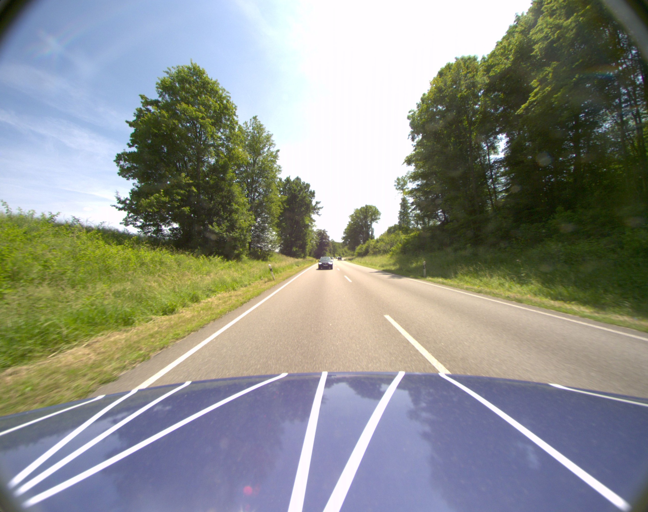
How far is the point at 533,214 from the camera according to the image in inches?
927

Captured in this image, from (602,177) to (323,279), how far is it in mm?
22719

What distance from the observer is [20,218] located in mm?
11624

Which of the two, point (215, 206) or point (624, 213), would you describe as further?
point (215, 206)

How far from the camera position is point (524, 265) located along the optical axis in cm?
1281

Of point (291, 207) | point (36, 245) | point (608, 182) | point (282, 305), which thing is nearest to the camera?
point (282, 305)

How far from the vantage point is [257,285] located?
14470 mm

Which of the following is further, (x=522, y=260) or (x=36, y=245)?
(x=522, y=260)

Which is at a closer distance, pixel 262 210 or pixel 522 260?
pixel 522 260

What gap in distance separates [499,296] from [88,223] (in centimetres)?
2032

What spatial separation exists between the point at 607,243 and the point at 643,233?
164cm

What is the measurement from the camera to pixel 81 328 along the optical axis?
15.0 feet

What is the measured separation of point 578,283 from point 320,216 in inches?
1882

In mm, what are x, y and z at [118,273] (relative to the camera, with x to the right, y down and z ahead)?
(-7920, 578, 8703)

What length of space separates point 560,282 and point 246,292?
13.1 meters

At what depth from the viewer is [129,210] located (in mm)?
15590

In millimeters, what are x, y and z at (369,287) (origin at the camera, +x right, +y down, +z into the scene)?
(2272, 1499, 11608)

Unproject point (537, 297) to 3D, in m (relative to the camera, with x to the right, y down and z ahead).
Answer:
(7.71, 1.41, 8.25)

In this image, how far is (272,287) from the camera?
1214 centimetres

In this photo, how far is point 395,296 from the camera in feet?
29.4

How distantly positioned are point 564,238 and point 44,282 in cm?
2397

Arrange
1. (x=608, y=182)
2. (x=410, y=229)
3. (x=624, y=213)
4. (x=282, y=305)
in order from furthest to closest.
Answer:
(x=410, y=229) > (x=608, y=182) > (x=624, y=213) > (x=282, y=305)

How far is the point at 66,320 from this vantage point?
4.49 m
